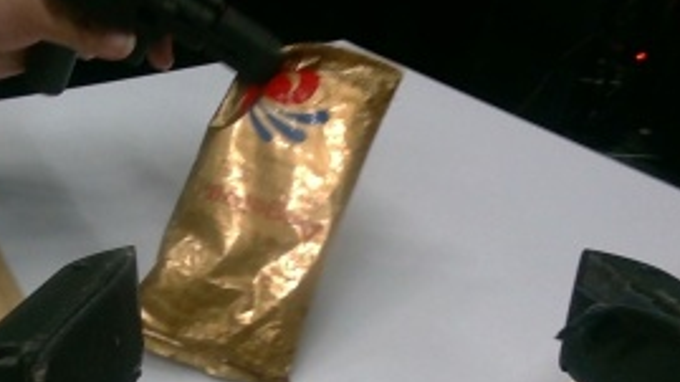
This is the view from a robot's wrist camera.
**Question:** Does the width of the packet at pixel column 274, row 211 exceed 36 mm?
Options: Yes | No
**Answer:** Yes

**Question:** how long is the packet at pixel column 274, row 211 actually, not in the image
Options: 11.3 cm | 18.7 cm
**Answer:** 18.7 cm

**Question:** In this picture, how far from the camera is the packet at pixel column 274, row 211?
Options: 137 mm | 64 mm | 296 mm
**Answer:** 296 mm

